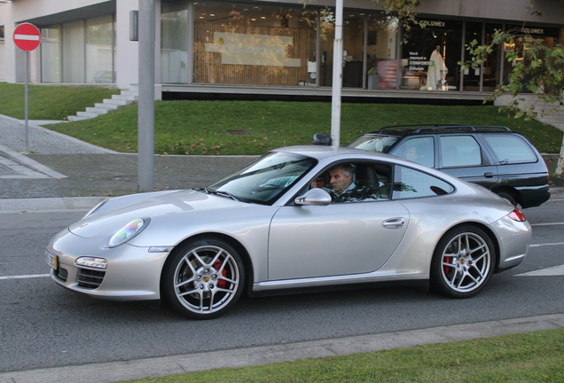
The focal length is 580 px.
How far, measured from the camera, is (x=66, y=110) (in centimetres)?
2283

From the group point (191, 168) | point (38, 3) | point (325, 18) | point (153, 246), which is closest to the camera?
point (153, 246)

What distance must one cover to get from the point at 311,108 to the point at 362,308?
1751 cm

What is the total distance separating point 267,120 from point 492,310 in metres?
15.5

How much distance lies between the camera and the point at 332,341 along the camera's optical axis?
4.27m

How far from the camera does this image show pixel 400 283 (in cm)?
529

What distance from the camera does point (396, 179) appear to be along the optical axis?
18.0 ft

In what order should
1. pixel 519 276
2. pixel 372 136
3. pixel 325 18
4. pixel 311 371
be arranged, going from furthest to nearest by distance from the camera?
pixel 325 18, pixel 372 136, pixel 519 276, pixel 311 371

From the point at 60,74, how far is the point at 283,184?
3076cm

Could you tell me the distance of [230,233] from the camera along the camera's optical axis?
15.1 feet

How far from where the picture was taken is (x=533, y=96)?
27.7 metres

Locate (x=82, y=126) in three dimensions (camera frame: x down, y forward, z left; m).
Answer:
(-2.15, 19.00, 6.58)

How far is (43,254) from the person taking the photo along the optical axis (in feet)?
22.2

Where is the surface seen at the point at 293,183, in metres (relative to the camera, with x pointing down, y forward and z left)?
(-0.07, 5.09, -0.11)

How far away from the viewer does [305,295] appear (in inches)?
223

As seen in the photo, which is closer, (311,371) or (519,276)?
(311,371)

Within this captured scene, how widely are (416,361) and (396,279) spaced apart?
159cm

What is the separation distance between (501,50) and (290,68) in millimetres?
11364

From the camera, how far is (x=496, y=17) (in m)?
26.4

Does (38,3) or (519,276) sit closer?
(519,276)

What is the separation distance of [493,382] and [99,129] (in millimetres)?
16702

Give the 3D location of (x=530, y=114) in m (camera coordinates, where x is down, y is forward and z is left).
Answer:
(-2.03, 15.25, -6.60)

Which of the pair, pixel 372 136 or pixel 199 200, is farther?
pixel 372 136
